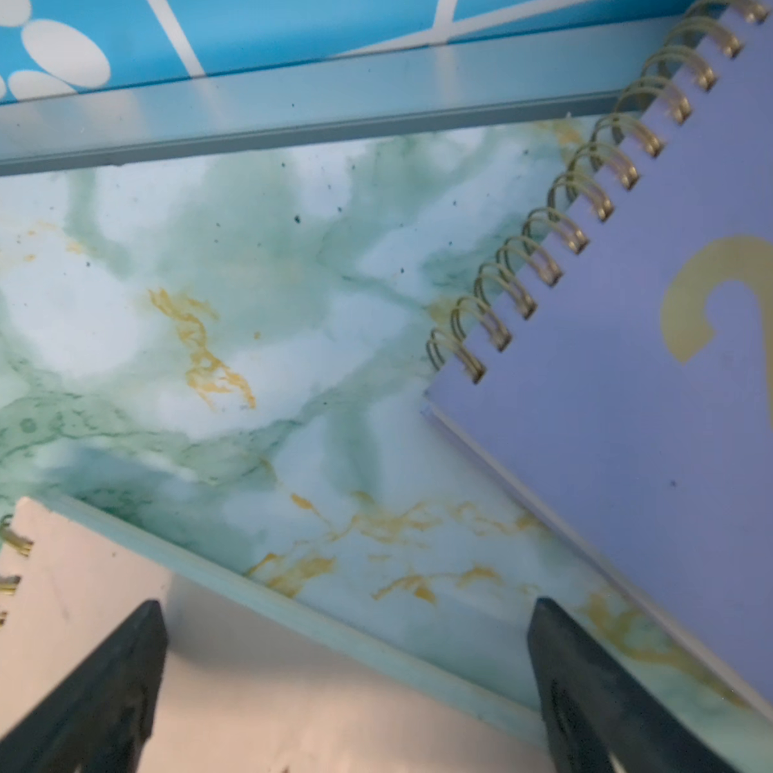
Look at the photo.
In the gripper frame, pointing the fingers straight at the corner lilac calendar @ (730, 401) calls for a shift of 0.076 m to the right and 0.046 m up.
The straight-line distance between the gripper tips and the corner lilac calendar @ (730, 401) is 0.090 m.
